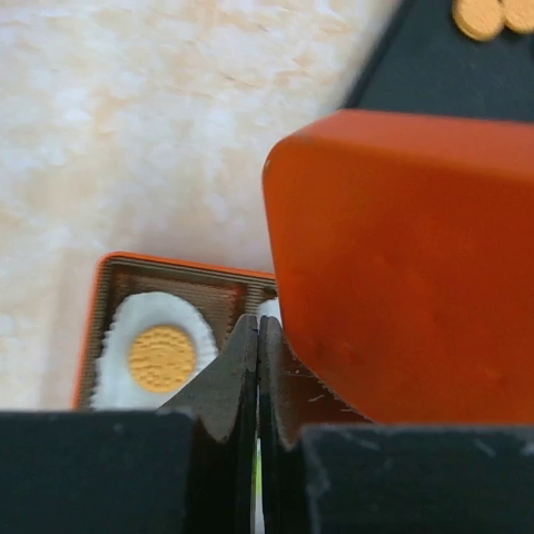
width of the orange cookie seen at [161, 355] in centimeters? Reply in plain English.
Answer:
Around 4.8 centimetres across.
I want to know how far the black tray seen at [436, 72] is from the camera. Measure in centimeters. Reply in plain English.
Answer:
It's roughly 44.2 centimetres from the lens.
